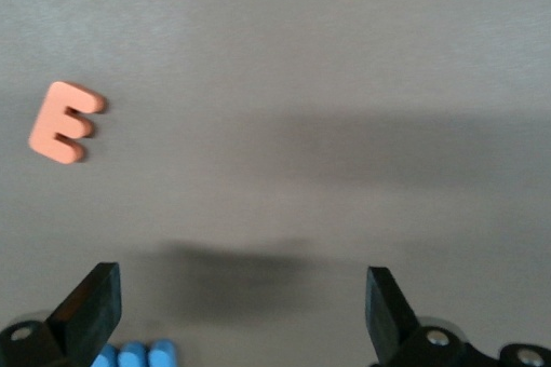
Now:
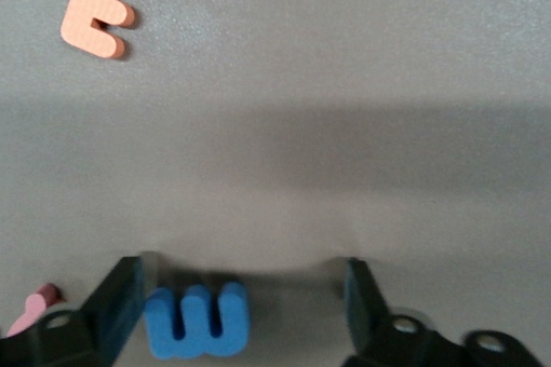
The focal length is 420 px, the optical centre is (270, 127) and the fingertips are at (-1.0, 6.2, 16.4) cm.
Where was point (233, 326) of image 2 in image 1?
out of view
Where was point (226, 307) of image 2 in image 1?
[155, 361]
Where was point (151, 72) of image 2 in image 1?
[105, 171]
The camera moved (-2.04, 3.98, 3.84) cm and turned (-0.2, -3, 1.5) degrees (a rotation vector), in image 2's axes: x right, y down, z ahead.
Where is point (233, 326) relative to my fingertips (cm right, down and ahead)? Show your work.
Match in image 1: out of view, so can't triangulate
Depth by eye ≈ 14.5 cm
Right of the camera = (x − centre x) × depth ÷ focal length = (233 − 270) × 14.5 ÷ 420 = -1.3 cm
Down from the camera = (y − centre y) × depth ÷ focal length = (326 − 127) × 14.5 ÷ 420 = 6.9 cm
Offset = (right, down, depth) − fingertips = (-1.3, 6.9, 14.5) − (-1.0, 6.2, 16.4) = (-0.3, 0.7, -1.9) cm
Between the fingers? yes
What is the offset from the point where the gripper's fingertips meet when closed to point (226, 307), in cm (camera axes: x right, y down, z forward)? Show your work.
Match in image 1: (155, 361)
Lens distortion: small
With the camera's turn undone = (155, 361) rotated by (0.2, 3, -1.5) degrees = (185, 359)
Shift in y = 359 − 307 = 52 px
Pixels from centre = 359 − 127 = 232 px
Depth = (focal length × move down − pixels from centre × move ahead) ÷ shift = (420 × 3.98 − 232 × 3.84) ÷ 52 = (1671.6 − 890.88) ÷ 52 = 780.72 ÷ 52 = 15.0 cm
Right of the camera = (x − centre x) × depth ÷ focal length = (226 − 270) × 15.0 ÷ 420 = -1.6 cm
Down from the camera = (y − centre y) × depth ÷ focal length = (307 − 127) × 15.0 ÷ 420 = 6.4 cm
Offset = (right, down, depth) − fingertips = (-1.6, 6.4, 15.0) − (-1.0, 6.2, 16.4) = (-0.6, 0.2, -1.4) cm
Between the fingers? yes
